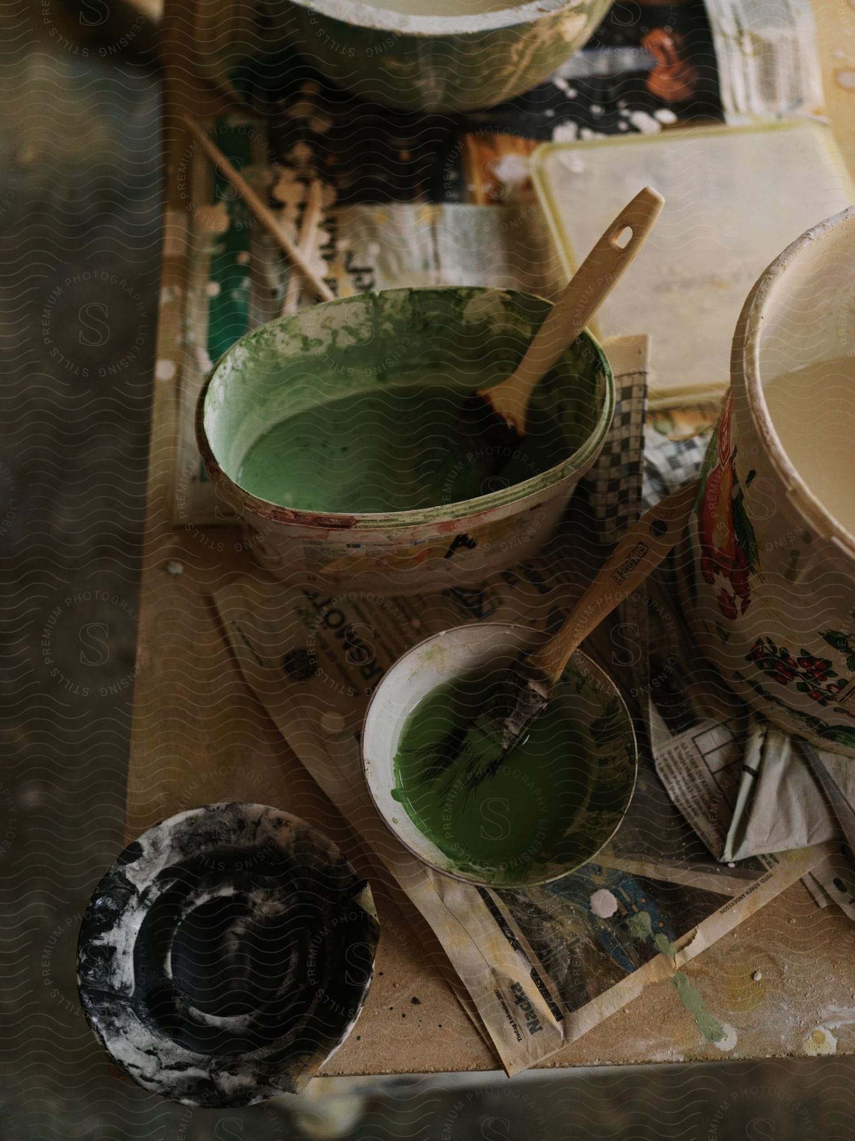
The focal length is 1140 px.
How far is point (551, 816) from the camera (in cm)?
52.6
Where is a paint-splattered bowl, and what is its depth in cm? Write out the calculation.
Pixel: (371, 365)
Opposite edges: (200, 447), (611, 413)
Span in the image = √((611 − 200)² + (447 − 413)²) = 412 px
Actual span ≈ 20.6 cm
Distance from the camera = focal length × actual span / span in the image = 1140 × 20.6 / 412 = 57.0 cm
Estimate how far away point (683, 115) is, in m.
0.720
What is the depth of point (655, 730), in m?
0.549
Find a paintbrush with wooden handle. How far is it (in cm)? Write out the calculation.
Pixel: (572, 632)
Opposite edges: (464, 767), (695, 479)
Span in the image = √((695 − 464)² + (767 − 479)²) = 369 px
Actual span ≈ 17.3 cm
Distance from the camera = focal length × actual span / span in the image = 1140 × 17.3 / 369 = 53.4 cm
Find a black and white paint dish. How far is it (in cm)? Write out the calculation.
Pixel: (226, 954)
Opposite edges: (132, 1077), (320, 833)
Span in the image = √((320 − 132)² + (1077 − 833)²) = 308 px
Actual span ≈ 13.9 cm
Distance from the camera = focal length × actual span / span in the image = 1140 × 13.9 / 308 = 51.4 cm
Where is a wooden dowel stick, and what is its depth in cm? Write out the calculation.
Pixel: (258, 209)
Opposite edges: (183, 115), (331, 300)
Span in the image = √((331 − 183)² + (300 − 115)²) = 237 px
Actual span ≈ 14.4 cm
Distance from the camera = focal length × actual span / span in the image = 1140 × 14.4 / 237 = 69.3 cm
